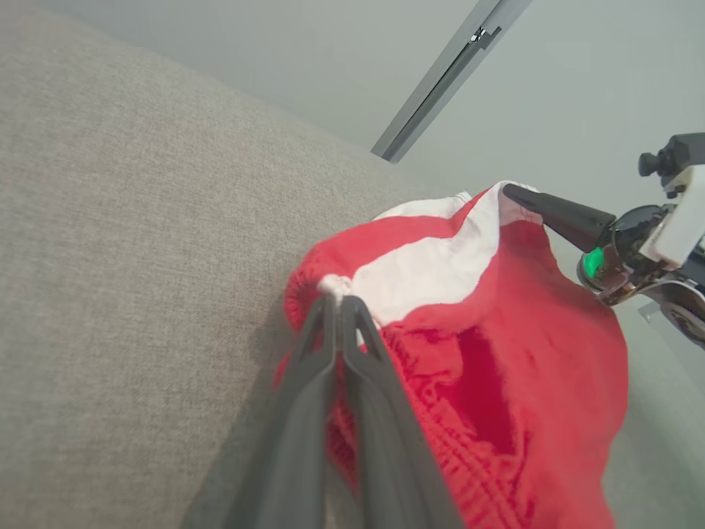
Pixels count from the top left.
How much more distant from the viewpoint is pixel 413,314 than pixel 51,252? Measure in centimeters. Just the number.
3.7
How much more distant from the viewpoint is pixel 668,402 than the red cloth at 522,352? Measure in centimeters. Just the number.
15.4
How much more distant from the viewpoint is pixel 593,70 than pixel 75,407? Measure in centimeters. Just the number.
53.7
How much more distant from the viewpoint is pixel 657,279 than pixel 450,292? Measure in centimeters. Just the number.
6.5
